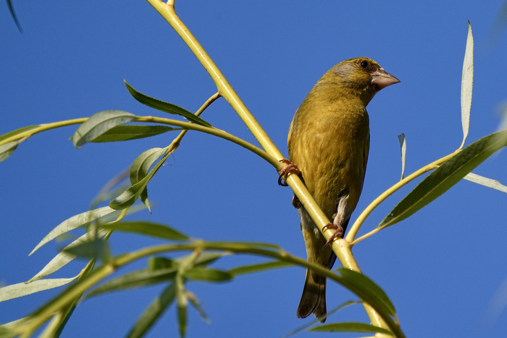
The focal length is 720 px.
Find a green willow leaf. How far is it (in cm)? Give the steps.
Pixel: (135, 280)
Edges: (86, 295), (177, 270)
Apparent size = √((177 - 86)² + (295 - 270)²) = 94 px
Actual size ≈ 4.2 cm
Depth = focal length × actual size / apparent size = 720 × 4.2 / 94 = 32.2 cm
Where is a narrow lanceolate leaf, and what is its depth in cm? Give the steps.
Pixel: (467, 84)
Edges: (461, 147), (469, 21)
Apparent size = √((469 - 461)² + (147 - 21)²) = 126 px
Actual size ≈ 8.0 cm
Depth = focal length × actual size / apparent size = 720 × 8.0 / 126 = 45.7 cm
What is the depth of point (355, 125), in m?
0.681
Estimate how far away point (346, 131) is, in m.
0.668
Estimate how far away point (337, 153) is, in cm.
65.9
